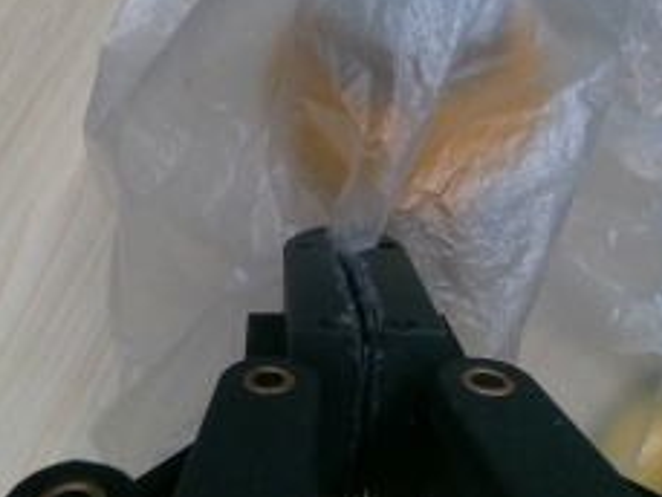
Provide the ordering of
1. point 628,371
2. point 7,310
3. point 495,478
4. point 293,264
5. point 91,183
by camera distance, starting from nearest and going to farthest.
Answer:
1. point 495,478
2. point 293,264
3. point 628,371
4. point 7,310
5. point 91,183

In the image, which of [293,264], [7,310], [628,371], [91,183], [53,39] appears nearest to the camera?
[293,264]

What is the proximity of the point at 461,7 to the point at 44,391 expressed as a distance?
0.22 m

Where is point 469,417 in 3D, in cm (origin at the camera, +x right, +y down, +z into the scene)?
(1.5, 1.8, 6.9)

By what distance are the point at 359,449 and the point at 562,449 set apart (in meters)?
0.03

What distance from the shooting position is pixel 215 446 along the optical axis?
6.2 cm

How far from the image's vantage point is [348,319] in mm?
85

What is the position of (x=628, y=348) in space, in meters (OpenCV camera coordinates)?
(0.103, 0.035, 0.228)

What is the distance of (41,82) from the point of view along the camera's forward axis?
29.3cm

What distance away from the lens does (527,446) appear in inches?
2.50

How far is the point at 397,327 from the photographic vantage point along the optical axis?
0.277ft

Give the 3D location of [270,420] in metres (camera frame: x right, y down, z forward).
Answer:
(-0.007, 0.018, 0.066)

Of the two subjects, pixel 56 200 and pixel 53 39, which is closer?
pixel 56 200

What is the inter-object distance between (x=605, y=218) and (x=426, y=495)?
187mm

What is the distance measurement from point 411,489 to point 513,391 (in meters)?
0.02

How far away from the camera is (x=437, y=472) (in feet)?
0.26

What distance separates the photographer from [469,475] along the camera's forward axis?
0.07 metres

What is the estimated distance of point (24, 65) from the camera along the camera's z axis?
29.8 cm

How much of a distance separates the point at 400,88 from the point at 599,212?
0.586 feet

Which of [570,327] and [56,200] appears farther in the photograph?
[56,200]

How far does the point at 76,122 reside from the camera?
0.927ft

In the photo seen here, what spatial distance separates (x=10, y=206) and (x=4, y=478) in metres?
0.11

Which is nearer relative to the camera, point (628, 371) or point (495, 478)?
point (495, 478)
